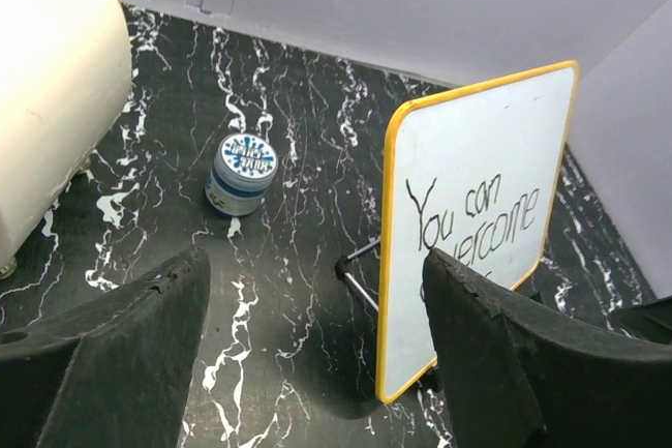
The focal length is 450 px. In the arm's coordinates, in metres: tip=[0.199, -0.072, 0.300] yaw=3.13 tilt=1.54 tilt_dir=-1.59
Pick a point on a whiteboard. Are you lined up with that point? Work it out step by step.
Whiteboard: pixel (474, 138)
Going straight down, the gripper lands at: (175, 428)
Error right in the image ≈ 0.177 m
Error up in the image ≈ 0.202 m
Image right, in the arm's axes = (cos(yaw), sin(yaw)) = (cos(3.13), sin(3.13)) = (-1.000, 0.012)
Image up, in the arm's axes = (-sin(yaw), cos(yaw)) = (-0.012, -1.000)
Move = error right × image right + error up × image up = 0.177 × (-1.000, 0.012) + 0.202 × (-0.012, -1.000) = (-0.179, -0.200) m
Target = tip + move = (0.199, -0.072) + (-0.179, -0.200) = (0.020, -0.272) m
Length of the move = √((-0.179)² + (-0.200)²) = 0.268 m
Lined up (within 0.02 m)? 0.268 ≥ 0.02, so no
